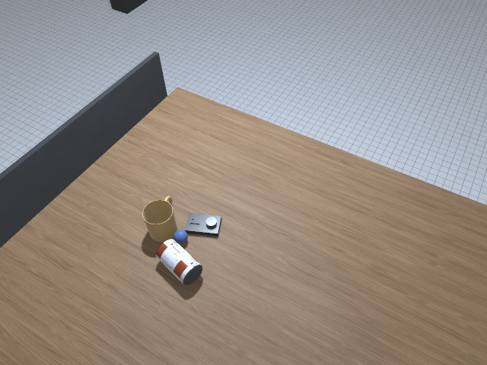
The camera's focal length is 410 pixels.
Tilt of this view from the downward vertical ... 39°
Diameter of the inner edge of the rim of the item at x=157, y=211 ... 8.1 cm
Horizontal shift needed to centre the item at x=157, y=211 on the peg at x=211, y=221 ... 14.2 cm
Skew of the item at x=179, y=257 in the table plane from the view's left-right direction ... 45°
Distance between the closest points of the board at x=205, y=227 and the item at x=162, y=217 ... 2.7 cm
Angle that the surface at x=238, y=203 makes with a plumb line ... 90°
